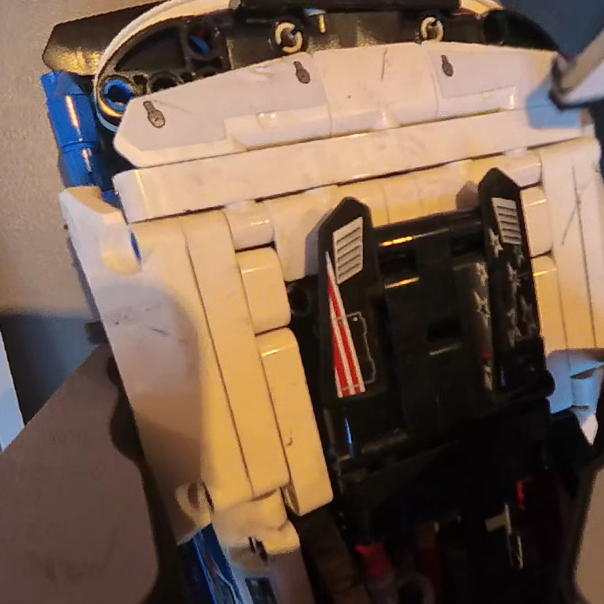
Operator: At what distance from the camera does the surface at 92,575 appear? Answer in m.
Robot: 0.072 meters.
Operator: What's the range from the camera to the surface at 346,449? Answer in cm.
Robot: 11.1 centimeters.
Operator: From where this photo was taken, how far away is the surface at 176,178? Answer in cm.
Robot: 10.5 centimeters.
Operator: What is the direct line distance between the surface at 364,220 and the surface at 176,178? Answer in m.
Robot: 0.033 meters.
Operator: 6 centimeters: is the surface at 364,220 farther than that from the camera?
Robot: Yes.
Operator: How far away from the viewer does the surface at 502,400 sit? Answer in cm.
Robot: 12.0 centimeters.
